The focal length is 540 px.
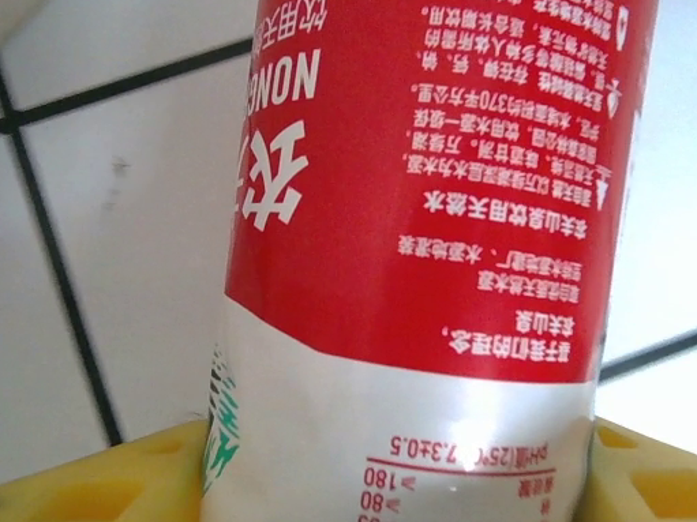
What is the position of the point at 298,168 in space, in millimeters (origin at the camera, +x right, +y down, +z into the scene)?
(-6, -11, 61)

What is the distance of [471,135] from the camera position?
0.054 m

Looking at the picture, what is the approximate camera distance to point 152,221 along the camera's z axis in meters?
0.124

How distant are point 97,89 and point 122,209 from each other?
0.028 meters

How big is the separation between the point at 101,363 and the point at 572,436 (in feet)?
0.334

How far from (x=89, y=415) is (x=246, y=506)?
0.248 ft

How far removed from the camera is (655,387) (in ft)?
0.404

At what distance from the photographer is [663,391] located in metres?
0.123

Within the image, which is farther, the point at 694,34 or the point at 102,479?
the point at 694,34

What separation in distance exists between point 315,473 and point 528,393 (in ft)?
0.080

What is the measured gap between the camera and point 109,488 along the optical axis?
0.238 ft

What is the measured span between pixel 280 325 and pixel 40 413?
0.299 ft

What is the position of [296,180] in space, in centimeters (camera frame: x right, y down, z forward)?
(-0.6, -0.9, 6.1)

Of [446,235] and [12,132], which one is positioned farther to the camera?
[12,132]

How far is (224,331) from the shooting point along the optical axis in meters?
0.070

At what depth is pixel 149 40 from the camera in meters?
0.125

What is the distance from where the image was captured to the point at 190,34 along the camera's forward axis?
0.125 m

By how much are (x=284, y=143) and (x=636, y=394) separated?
0.106 m

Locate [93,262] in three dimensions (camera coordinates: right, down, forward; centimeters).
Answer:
(-5.8, 0.0, 12.4)

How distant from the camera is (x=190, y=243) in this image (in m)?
0.124
